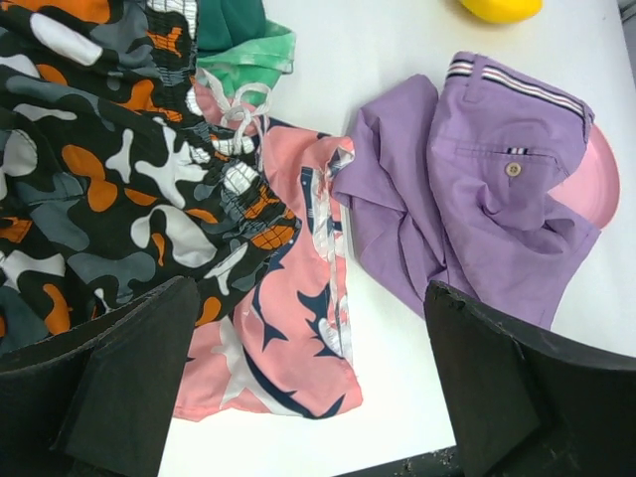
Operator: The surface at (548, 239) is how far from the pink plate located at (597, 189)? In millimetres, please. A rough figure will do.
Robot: Roughly 257 mm.
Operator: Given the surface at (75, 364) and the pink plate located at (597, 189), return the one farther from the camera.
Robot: The pink plate located at (597, 189).
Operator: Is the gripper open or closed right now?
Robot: The gripper is open, with a wide gap between its fingers.
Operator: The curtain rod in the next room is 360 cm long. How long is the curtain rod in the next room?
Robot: 360 cm
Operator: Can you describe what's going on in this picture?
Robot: Several pieces of clothing or fabric are spread out on a white surface, seen from above between two dark gripper fingers. There is a dark camouflage-like patterned piece, a pink and navy one, a purple one and some green cloth. A pink round object and something yellow are partly visible near the edges.
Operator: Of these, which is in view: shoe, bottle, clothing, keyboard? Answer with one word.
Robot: Clothing
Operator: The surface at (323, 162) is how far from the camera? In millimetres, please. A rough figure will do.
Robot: Roughly 393 mm.
